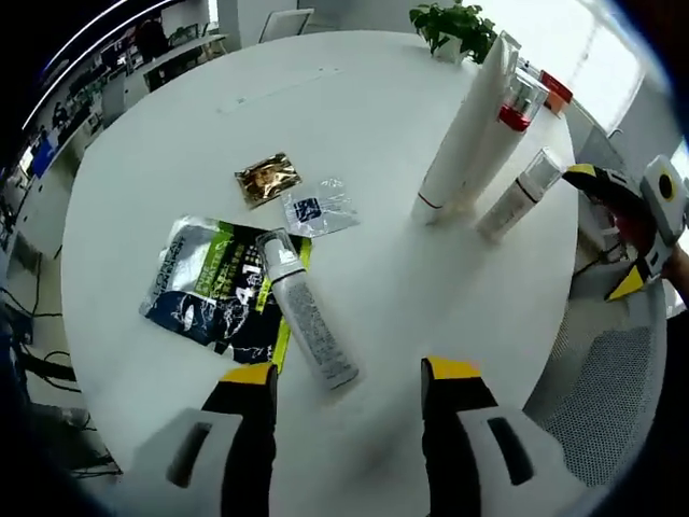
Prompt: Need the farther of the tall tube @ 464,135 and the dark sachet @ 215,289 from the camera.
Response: I'd go with the dark sachet.

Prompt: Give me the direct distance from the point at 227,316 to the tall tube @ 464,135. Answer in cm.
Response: Somewhere around 22.3 cm.

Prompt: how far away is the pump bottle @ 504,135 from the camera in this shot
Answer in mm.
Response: The camera is 132 mm from the pump bottle @ 504,135.

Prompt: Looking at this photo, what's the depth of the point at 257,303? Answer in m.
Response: Maybe 0.173 m.

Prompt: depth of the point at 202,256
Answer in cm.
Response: Its depth is about 18.4 cm.

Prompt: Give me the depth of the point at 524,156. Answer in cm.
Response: About 31.7 cm from the camera.

